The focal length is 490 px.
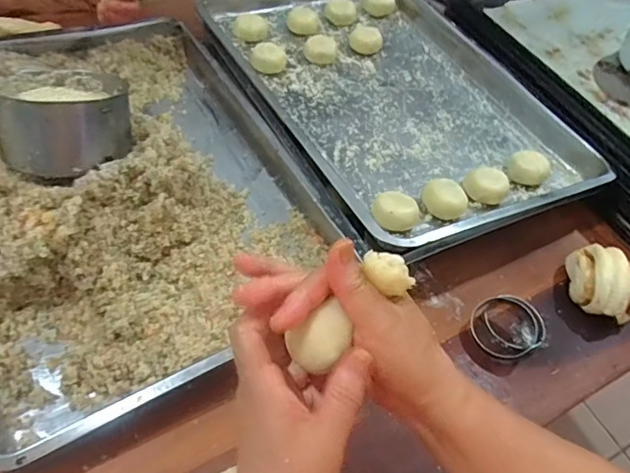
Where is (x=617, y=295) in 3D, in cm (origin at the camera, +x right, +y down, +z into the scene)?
(34.3, 6.7, 56.0)

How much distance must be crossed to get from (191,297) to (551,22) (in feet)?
2.600

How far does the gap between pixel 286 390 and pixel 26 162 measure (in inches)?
15.22

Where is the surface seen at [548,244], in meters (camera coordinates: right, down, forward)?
(0.311, 0.011, 0.657)

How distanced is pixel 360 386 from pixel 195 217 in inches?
13.21

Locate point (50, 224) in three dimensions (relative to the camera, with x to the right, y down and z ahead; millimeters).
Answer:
(-258, -12, 482)

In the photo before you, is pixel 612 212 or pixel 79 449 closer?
pixel 79 449

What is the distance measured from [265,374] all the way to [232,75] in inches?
20.47

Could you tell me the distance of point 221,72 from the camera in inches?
28.30

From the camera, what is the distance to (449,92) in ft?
2.583

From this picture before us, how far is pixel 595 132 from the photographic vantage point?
67.3 cm

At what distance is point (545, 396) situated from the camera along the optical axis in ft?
1.692

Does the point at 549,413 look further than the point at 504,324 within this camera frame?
No

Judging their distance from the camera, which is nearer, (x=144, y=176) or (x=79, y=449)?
(x=79, y=449)

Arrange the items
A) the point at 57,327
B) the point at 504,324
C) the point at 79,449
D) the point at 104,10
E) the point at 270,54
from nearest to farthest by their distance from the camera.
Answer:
1. the point at 79,449
2. the point at 57,327
3. the point at 504,324
4. the point at 104,10
5. the point at 270,54

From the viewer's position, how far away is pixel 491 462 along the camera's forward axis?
308mm

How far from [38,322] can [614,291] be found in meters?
0.623

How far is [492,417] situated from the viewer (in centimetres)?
30.9

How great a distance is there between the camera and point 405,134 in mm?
707

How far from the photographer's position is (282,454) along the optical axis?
27.5cm

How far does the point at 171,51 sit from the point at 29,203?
404 millimetres

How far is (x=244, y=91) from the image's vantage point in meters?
0.683

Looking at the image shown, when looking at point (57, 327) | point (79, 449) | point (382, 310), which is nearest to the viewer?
point (382, 310)
